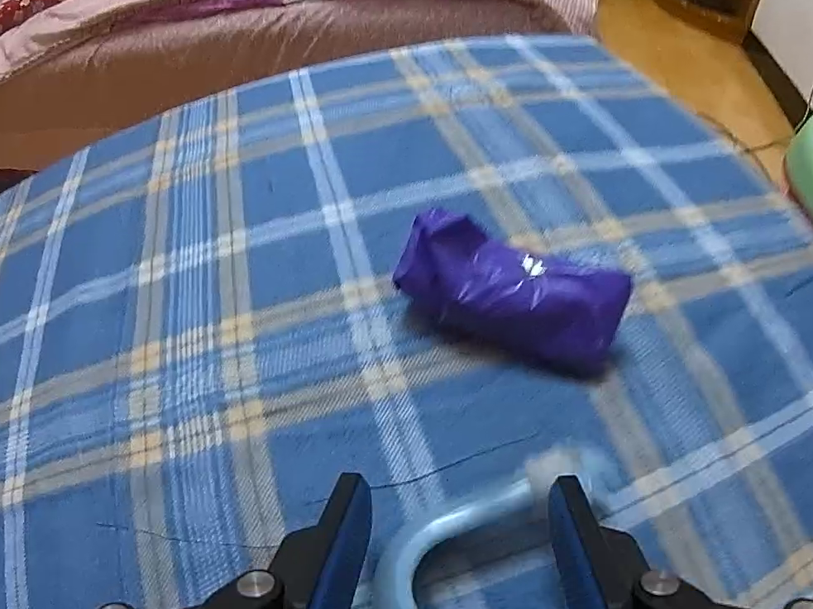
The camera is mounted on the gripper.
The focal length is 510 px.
From the image, the width of the crumpled purple wrapper at x=514, y=299 is estimated at three centimetres.
A ruler laid along the crumpled purple wrapper at x=514, y=299 would read about seven centimetres.
The blue plaid tablecloth at x=141, y=349 is at a depth of sixteen centimetres.
